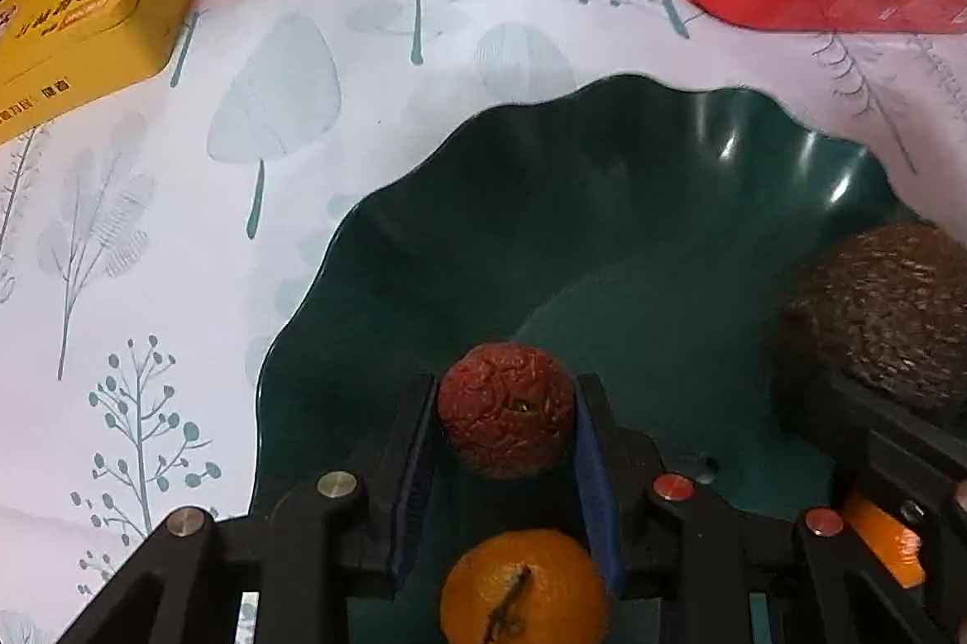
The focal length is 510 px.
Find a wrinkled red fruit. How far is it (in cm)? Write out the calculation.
Pixel: (506, 420)
Endpoints: (436, 411), (575, 411)
Size in the image = 575 - 436 = 139 px
True size ~ 3.0 cm
Depth = focal length * true size / size in the image = 510 * 3.0 / 139 = 11.0 cm
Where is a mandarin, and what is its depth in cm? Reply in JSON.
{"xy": [523, 604], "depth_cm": 8.9}
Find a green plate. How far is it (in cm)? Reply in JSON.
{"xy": [666, 166], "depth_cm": 15.2}
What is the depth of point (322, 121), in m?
0.181
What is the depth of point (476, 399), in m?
0.102
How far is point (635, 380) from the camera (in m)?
0.137
